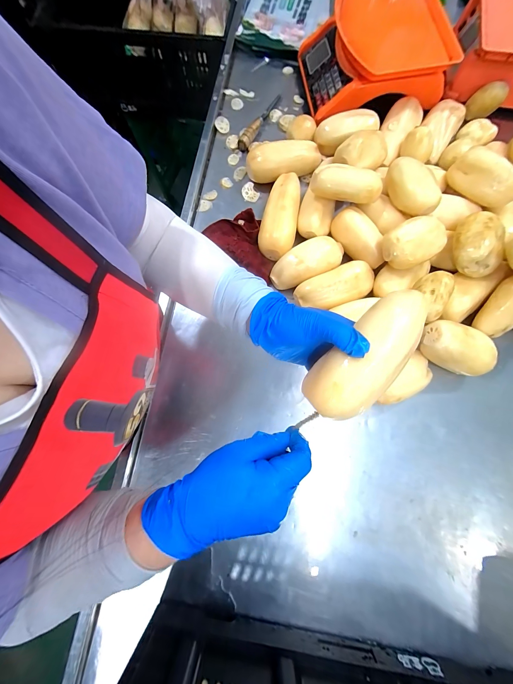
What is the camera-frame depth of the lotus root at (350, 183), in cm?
49.6
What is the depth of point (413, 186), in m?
0.464
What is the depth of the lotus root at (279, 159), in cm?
57.0
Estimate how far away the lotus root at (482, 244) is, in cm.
46.0
